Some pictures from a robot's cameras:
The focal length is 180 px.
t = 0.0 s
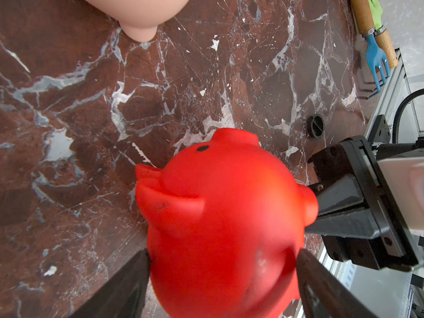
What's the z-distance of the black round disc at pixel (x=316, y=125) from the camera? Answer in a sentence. The distance between the camera and the black round disc at pixel (x=316, y=125) comes out to 258 mm.
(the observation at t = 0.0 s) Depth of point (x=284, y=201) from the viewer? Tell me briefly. In camera coordinates, point (x=284, y=201) has a depth of 86 mm.
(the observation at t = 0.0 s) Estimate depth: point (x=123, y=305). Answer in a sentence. The estimated depth of point (x=123, y=305) from the camera is 74 mm.
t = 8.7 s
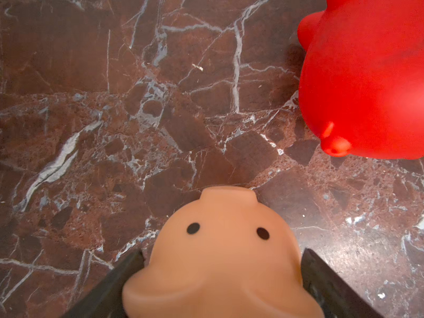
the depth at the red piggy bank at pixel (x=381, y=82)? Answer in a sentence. Measured from the camera, the red piggy bank at pixel (x=381, y=82) is 80 mm away.
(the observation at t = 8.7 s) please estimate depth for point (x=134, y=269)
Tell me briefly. The camera is separated from point (x=134, y=269) by 87 mm.
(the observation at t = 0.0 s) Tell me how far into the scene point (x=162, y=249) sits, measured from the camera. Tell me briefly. The picture puts point (x=162, y=249) at a depth of 89 mm.
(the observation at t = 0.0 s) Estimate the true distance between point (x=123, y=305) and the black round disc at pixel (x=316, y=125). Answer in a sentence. The straight-line distance between point (x=123, y=305) and the black round disc at pixel (x=316, y=125) is 286 mm.
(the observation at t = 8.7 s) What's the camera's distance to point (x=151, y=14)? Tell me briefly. The range from the camera to point (x=151, y=14) is 183 mm.
